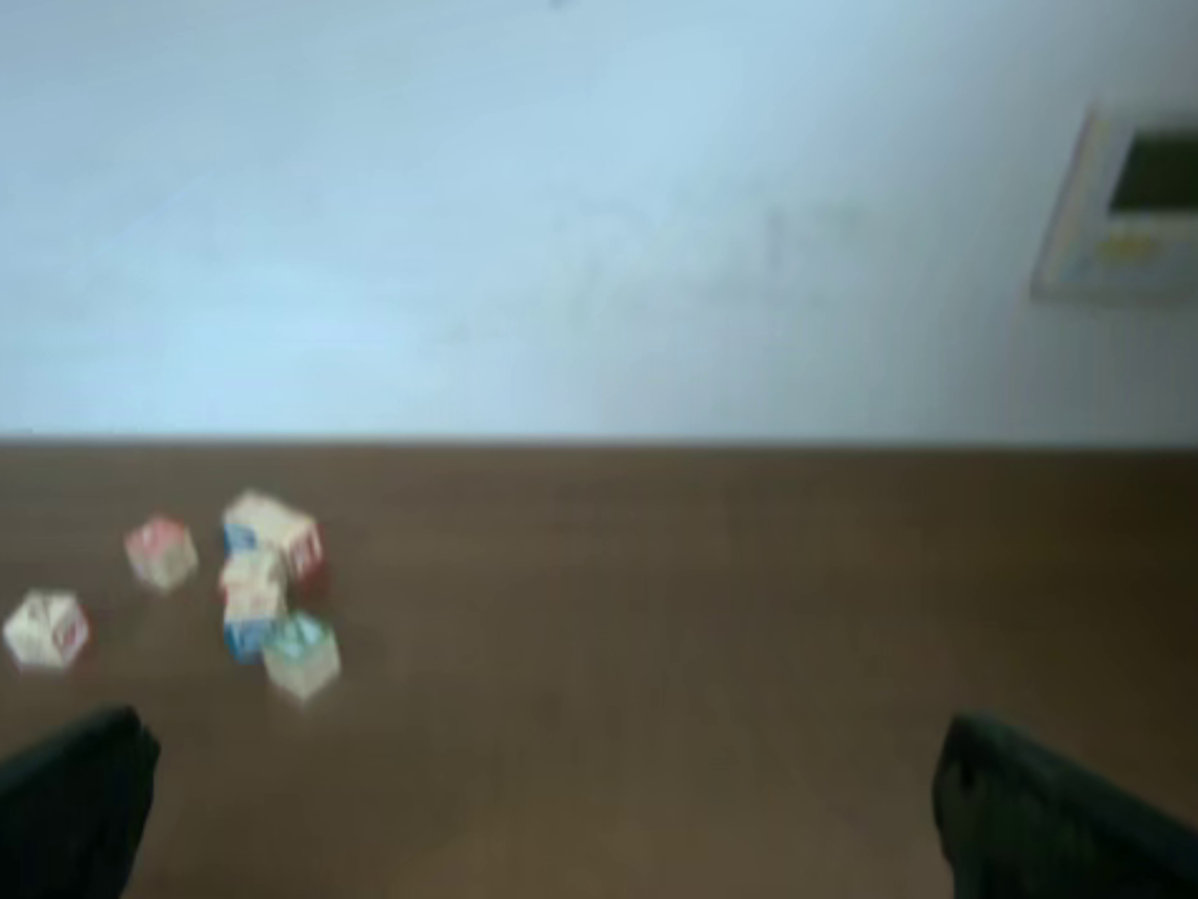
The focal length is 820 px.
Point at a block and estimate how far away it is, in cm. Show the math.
Position in the image: (46, 630)
Edge pixels: (42, 665), (50, 593)
Span in pixels = √((50 − 42)² + (665 − 593)²) = 72 px
Actual span ≈ 4.3 cm
Distance = focal length × actual span / span in pixels = 820 × 4.3 / 72 = 49.0 cm
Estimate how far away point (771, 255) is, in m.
0.588
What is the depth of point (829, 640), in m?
0.500
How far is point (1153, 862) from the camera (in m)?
0.062
